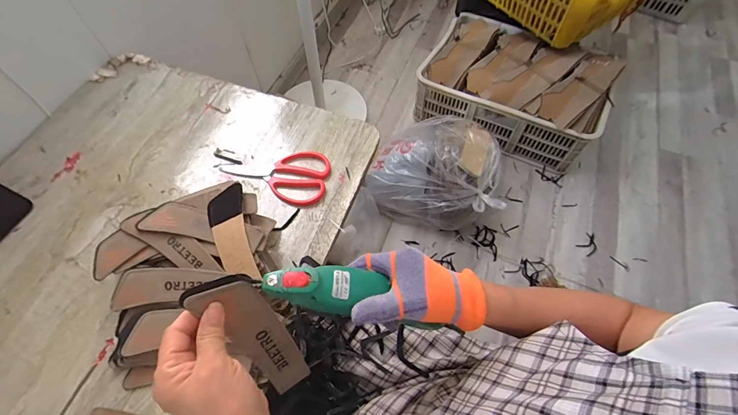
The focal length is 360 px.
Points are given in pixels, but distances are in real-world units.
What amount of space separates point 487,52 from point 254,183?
105.4cm

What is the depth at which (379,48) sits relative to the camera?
1.644 metres

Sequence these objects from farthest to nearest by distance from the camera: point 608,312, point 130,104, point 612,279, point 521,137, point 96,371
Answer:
point 521,137
point 612,279
point 130,104
point 96,371
point 608,312

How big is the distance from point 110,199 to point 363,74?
118.8 centimetres

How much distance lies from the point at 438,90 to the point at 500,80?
198 mm

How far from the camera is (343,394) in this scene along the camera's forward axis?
47.4cm

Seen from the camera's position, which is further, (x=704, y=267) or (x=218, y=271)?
(x=704, y=267)

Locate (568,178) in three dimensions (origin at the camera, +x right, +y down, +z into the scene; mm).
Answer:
(707, -102, 1263)

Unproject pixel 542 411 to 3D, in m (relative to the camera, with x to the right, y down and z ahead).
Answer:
(0.128, 0.150, 0.263)

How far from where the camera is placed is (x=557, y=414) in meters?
0.256

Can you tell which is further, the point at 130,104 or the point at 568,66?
the point at 568,66

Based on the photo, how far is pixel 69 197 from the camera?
1.968ft

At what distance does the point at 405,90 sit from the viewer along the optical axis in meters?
1.461

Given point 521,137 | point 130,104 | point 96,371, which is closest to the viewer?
point 96,371

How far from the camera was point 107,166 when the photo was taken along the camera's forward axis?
0.629 metres

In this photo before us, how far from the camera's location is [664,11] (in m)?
1.680

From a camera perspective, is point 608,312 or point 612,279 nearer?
point 608,312

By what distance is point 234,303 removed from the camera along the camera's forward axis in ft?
1.055

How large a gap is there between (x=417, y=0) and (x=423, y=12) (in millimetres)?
135

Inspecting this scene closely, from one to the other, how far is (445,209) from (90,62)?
90.4 centimetres

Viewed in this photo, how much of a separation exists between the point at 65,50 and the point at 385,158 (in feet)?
2.476

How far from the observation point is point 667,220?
1213 mm

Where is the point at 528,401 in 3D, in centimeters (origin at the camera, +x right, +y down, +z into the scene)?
(12.4, 15.1, 27.8)
